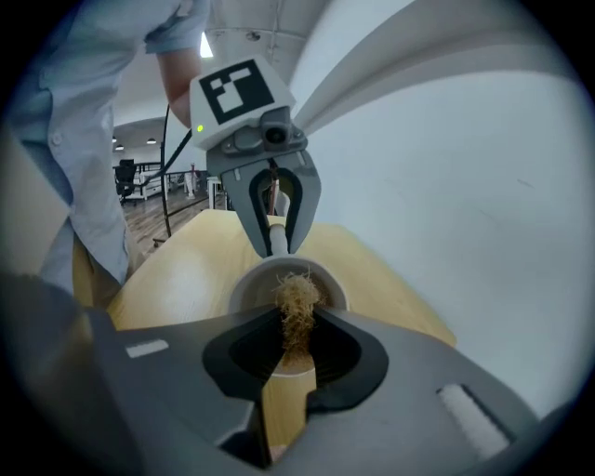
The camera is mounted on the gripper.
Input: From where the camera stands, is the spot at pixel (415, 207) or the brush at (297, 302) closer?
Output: the brush at (297, 302)
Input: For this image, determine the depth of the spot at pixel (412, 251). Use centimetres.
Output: 31.6 cm
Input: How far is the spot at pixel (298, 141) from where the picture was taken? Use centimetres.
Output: 12.4 cm
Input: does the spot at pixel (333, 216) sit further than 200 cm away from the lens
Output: nope
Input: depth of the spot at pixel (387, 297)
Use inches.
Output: 10.3 in
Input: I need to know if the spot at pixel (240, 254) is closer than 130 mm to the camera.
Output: nope
